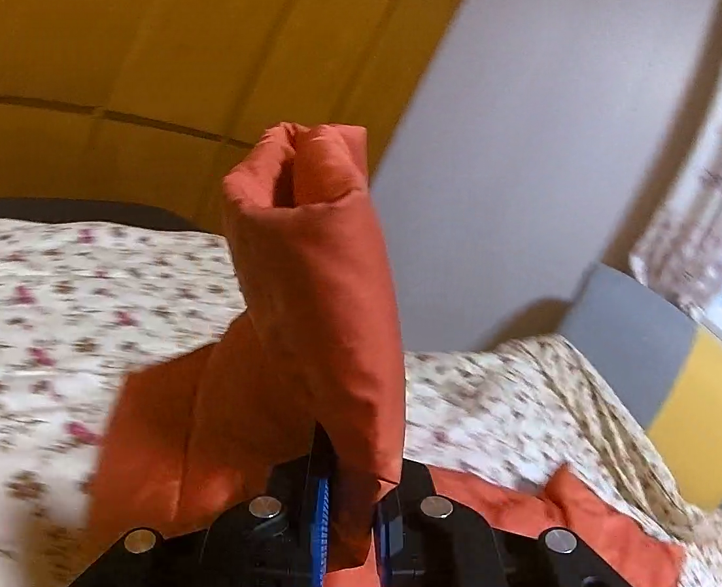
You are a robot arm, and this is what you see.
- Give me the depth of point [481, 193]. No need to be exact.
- 149 cm.
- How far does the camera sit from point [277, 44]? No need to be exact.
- 101 cm.
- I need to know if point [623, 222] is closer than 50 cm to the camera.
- No.
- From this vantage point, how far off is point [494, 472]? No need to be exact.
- 43 cm.
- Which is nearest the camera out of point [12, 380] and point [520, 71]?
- Point [12, 380].
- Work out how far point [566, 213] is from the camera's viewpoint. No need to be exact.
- 130 cm.
